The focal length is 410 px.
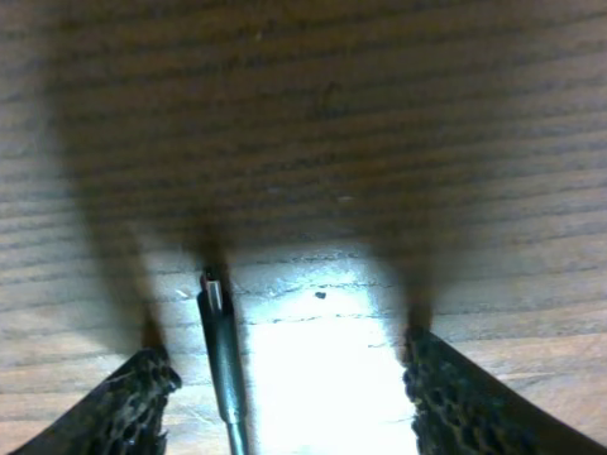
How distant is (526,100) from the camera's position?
0.231 ft

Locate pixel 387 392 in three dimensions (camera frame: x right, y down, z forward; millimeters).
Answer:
(21, 41, 104)

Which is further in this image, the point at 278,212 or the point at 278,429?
the point at 278,429

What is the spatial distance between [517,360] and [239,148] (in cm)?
8.2

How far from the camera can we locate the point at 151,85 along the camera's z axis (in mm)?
64

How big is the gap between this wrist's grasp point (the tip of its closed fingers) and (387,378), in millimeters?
28

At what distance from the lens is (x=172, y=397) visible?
10.0 cm

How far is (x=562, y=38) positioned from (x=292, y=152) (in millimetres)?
45

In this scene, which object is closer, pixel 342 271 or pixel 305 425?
pixel 342 271

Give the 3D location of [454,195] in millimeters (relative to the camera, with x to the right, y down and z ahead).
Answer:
(28, -6, 78)

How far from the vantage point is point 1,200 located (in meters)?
0.071

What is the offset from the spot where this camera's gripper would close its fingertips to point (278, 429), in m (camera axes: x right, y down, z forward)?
(0.001, 0.019, 0.014)

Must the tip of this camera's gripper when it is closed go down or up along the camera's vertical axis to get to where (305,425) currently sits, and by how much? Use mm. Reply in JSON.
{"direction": "down", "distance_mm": 18}

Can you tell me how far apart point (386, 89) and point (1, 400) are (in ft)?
0.375

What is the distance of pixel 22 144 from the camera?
0.219ft

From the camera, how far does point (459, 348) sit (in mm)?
98

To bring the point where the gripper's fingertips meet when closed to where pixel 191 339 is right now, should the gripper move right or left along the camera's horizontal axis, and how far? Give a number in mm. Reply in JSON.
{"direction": "left", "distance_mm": 18}

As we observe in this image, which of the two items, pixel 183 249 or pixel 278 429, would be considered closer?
pixel 183 249

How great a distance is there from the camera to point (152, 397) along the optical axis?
0.088 m

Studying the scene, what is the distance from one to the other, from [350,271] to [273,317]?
0.065 feet

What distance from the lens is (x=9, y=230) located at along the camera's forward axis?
0.074 metres

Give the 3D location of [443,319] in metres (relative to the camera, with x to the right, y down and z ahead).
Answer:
(0.031, 0.020, 0.093)

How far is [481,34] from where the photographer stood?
65 millimetres

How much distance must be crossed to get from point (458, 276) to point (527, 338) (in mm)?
27

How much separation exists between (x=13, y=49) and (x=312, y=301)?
0.070m
